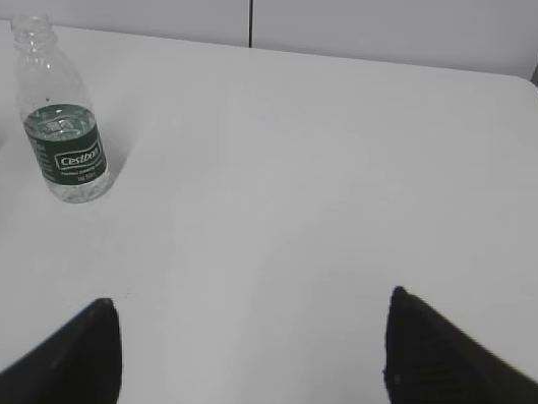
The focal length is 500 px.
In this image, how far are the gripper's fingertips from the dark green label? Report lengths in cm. 38.3
